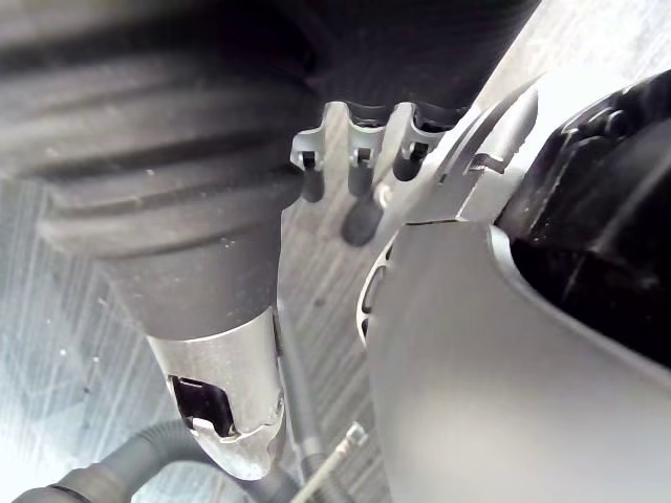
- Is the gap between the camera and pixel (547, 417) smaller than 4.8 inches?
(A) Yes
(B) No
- (A)
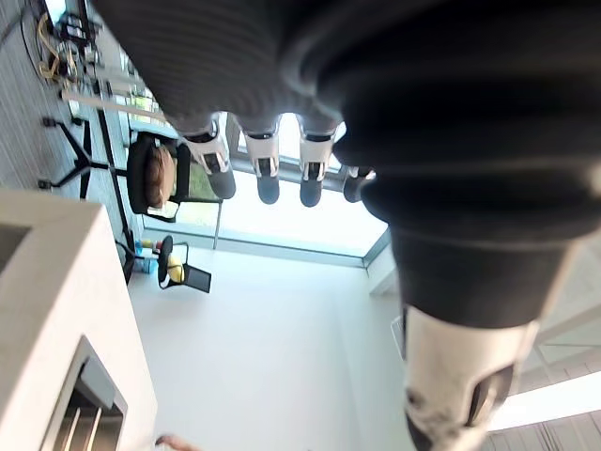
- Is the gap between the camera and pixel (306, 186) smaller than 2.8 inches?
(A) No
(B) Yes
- (A)
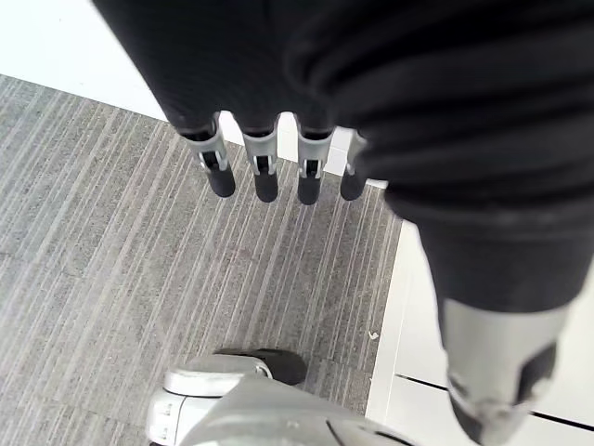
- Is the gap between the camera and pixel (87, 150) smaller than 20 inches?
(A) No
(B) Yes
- (A)
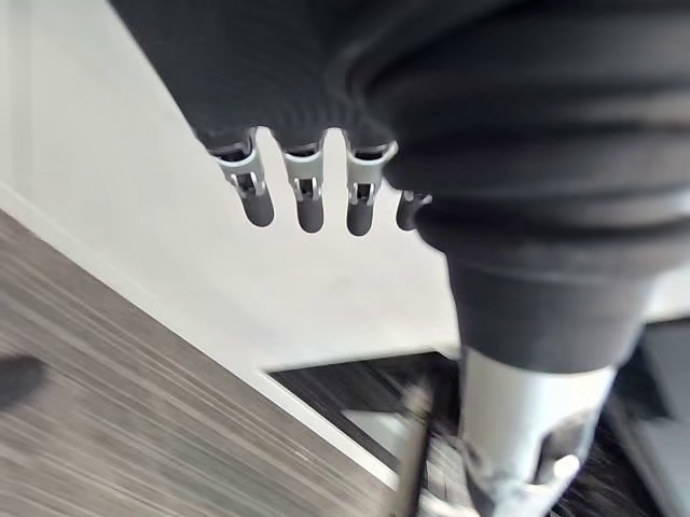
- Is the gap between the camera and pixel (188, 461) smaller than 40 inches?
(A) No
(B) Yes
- (B)
